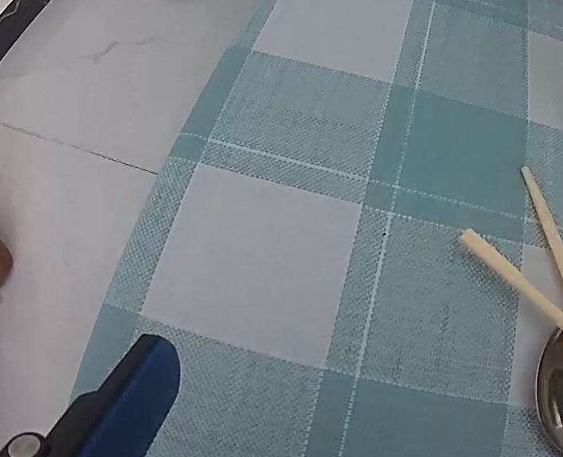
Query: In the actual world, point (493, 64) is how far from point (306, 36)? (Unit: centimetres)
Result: Approx. 10.3 centimetres
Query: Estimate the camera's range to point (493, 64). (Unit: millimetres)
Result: Approx. 235 millimetres
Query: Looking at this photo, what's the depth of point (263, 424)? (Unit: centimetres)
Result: Approx. 16.8 centimetres
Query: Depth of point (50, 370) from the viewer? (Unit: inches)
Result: Approx. 23.9 inches
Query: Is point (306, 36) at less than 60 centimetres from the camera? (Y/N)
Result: Y
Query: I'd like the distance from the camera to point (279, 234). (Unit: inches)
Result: Approx. 7.8 inches
